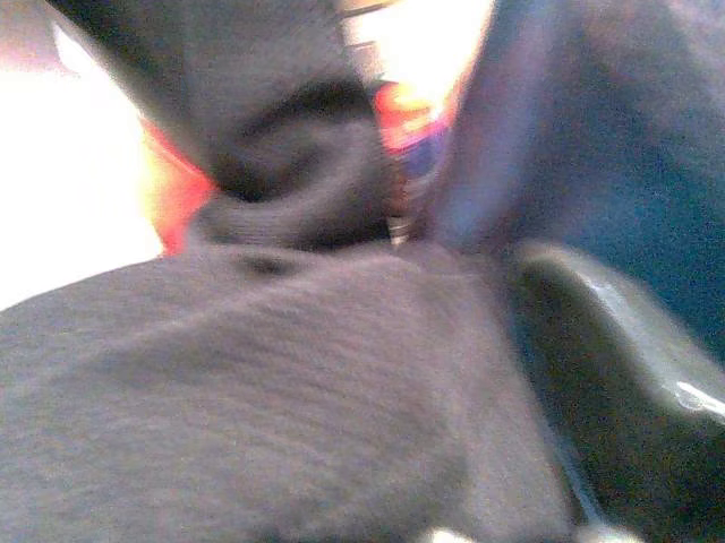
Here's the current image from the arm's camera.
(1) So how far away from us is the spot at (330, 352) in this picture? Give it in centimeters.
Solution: 6.1 cm.
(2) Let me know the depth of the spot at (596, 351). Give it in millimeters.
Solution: 70 mm.
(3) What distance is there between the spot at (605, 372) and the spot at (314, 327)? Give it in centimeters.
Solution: 4.4 cm.
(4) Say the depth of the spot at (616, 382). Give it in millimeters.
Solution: 65 mm.
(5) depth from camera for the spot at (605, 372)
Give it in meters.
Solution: 0.068 m.
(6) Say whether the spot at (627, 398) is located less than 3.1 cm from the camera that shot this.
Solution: Nope.
